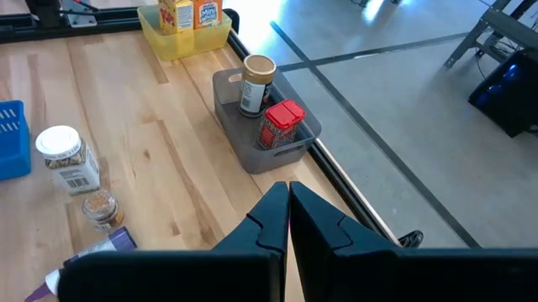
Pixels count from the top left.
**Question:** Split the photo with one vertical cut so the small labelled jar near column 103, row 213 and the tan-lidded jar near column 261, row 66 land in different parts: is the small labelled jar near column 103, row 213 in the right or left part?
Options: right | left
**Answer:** left

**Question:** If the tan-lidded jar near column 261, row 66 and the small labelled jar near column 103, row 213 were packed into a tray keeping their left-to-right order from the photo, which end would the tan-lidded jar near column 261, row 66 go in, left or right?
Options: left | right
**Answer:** right

